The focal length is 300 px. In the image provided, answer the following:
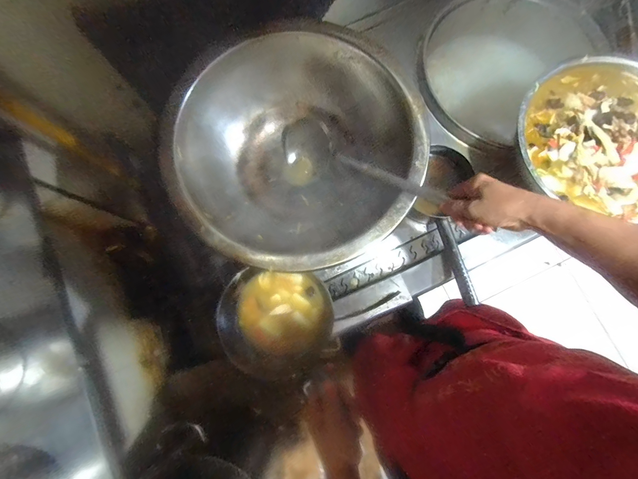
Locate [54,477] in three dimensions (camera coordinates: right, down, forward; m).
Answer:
(-0.415, 0.373, 0.478)

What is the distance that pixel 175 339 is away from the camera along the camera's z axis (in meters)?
1.215

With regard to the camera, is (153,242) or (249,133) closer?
(249,133)

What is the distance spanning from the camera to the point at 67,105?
35.85 inches

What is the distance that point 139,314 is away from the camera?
3.656 feet

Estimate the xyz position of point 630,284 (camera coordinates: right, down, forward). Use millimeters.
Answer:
(357, 51, 348)

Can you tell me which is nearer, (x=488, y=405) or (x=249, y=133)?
(x=488, y=405)

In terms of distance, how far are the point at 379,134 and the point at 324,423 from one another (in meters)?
0.565

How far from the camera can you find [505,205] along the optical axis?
423 mm

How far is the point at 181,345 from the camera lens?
4.013 ft

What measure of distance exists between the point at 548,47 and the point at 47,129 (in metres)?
1.487

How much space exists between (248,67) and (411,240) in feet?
1.859

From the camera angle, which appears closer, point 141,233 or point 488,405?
point 488,405

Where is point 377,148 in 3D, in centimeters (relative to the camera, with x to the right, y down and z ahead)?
(12.9, -20.3, 67.5)

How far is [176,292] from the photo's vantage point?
127.3 centimetres

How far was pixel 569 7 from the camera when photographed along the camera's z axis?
0.852m

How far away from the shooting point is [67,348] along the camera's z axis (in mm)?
529

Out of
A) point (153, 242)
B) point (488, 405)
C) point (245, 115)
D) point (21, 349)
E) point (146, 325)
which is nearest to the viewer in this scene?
point (488, 405)

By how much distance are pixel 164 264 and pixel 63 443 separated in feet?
2.718

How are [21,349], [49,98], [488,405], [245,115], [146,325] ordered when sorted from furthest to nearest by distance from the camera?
[146,325], [49,98], [245,115], [21,349], [488,405]

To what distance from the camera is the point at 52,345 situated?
0.529 meters

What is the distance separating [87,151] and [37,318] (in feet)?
2.141

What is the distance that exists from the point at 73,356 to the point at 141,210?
2.493 ft
